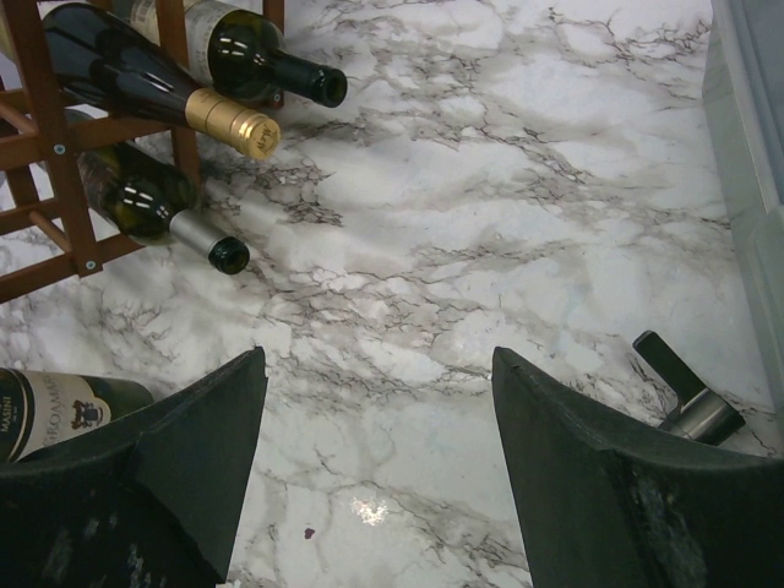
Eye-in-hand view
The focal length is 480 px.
**Question:** Judging by the image, which way, down or up, should the wine rack near (42, 135) go to reach the black cap near (229, 256)?
A. up
B. down
**Answer:** B. down

**Question:** The wine rack near (42, 135) is the destination. Which way should the black cap near (229, 256) be pushed: left or right?
A. right
B. left
**Answer:** B. left

**Question:** For grasp planning: is the width of the black cap near (229, 256) more than 5 centimeters?
A. No
B. Yes
**Answer:** A. No

**Question:** In the wrist camera's frame, what's the left/right, up/down and forward/back translation from the wine bottle near (140, 192) to the wine rack near (42, 135)?
A. 4.8 centimeters to the left, then 3.2 centimeters down, then 4.7 centimeters back
B. 4.8 centimeters to the right, then 3.2 centimeters up, then 4.7 centimeters back
C. 4.8 centimeters to the left, then 3.2 centimeters up, then 4.7 centimeters back
D. 4.8 centimeters to the right, then 3.2 centimeters down, then 4.7 centimeters back
**Answer:** C. 4.8 centimeters to the left, then 3.2 centimeters up, then 4.7 centimeters back

